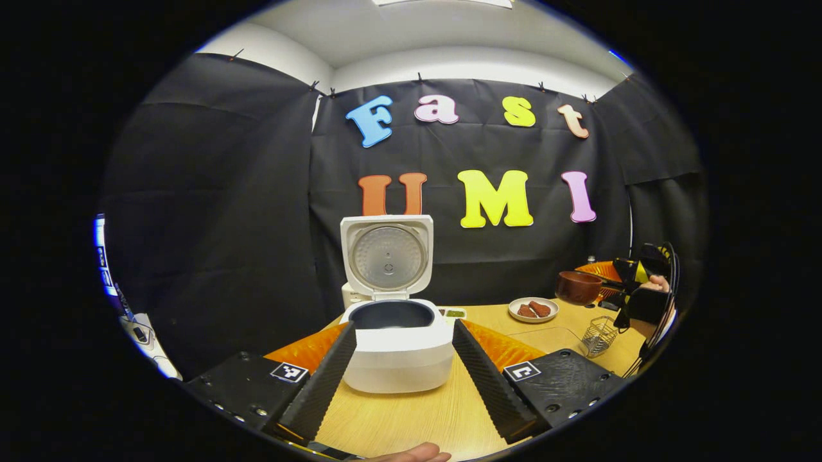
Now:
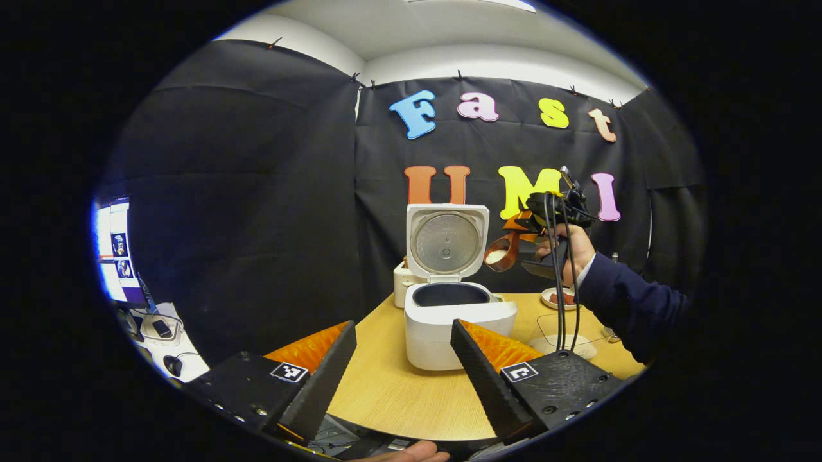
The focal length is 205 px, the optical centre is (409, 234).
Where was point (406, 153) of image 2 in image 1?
[360, 162]
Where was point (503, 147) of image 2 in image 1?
[463, 151]
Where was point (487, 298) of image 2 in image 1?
[432, 315]
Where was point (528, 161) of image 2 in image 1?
[491, 163]
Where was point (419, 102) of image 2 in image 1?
[376, 109]
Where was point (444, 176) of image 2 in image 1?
[400, 184]
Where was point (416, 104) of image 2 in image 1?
[373, 110]
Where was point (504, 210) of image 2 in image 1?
[464, 217]
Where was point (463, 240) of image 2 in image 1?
[406, 254]
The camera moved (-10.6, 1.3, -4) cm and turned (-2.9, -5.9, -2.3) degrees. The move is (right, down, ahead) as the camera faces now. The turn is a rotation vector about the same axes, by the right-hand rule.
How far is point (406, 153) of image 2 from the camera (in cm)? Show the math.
Same point in image 1: (360, 162)
Lens distortion: too large to triangulate
Depth ≈ 93.8 cm
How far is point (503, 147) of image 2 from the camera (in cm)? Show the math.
Same point in image 1: (463, 151)
Lens distortion: too large to triangulate
Depth ≈ 82.2 cm
